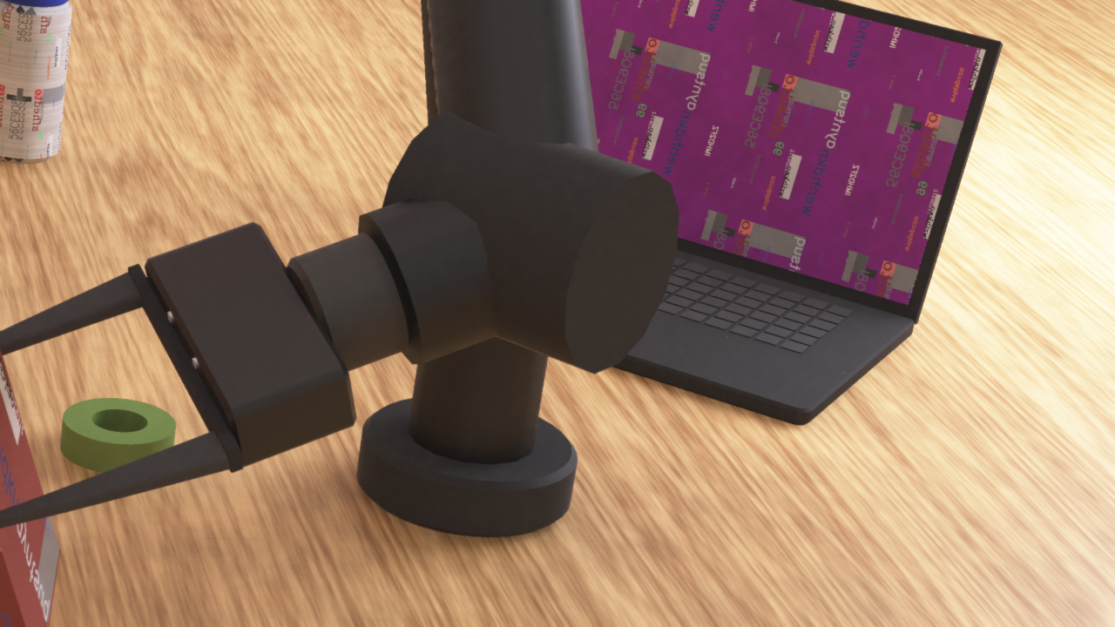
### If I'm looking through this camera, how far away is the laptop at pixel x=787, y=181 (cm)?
~194 cm

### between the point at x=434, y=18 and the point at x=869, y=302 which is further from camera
The point at x=869, y=302

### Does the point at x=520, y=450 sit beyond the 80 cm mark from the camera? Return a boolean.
True

